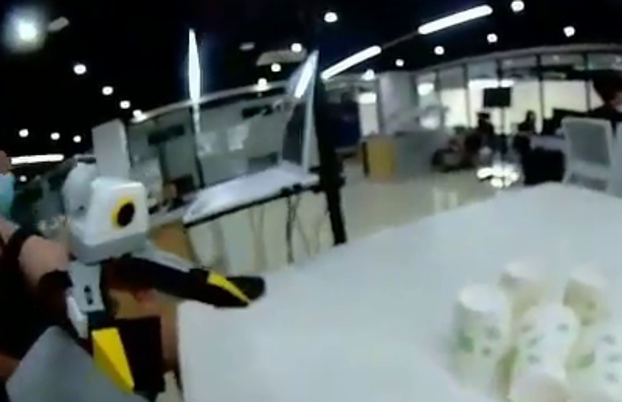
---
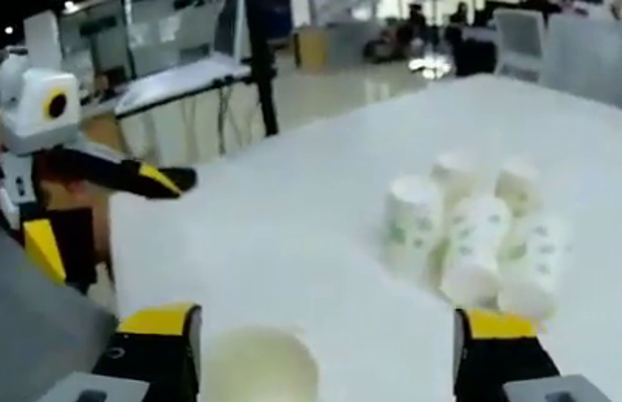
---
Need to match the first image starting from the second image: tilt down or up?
up
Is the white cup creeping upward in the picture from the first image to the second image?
yes
